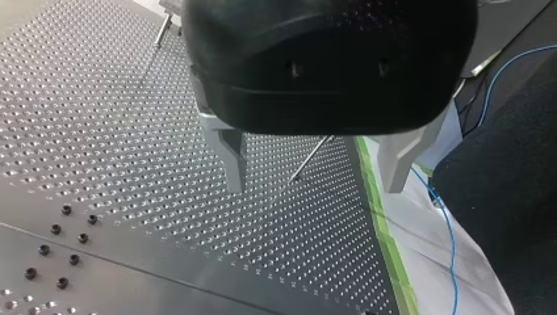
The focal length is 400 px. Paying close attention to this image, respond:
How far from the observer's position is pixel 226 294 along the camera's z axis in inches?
19.94

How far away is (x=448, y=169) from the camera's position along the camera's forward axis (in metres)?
1.202

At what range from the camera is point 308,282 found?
0.603 m

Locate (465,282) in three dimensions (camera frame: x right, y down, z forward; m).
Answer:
(0.405, 0.251, 0.891)

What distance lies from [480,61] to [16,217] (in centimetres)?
158.9

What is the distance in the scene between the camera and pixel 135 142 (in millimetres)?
615

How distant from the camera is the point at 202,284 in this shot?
498 mm

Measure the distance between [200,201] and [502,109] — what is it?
0.945 m

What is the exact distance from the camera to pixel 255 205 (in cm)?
66.5

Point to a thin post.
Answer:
(306, 160)

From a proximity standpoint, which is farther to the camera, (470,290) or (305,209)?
(470,290)

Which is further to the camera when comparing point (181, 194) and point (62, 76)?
point (62, 76)

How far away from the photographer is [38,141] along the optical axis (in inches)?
20.28

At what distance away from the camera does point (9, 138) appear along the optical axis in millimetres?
494

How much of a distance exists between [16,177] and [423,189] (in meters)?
0.998

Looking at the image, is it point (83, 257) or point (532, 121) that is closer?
point (83, 257)

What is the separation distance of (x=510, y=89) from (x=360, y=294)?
1111 millimetres

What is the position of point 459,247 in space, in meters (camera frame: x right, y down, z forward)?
(0.440, 0.194, 1.003)
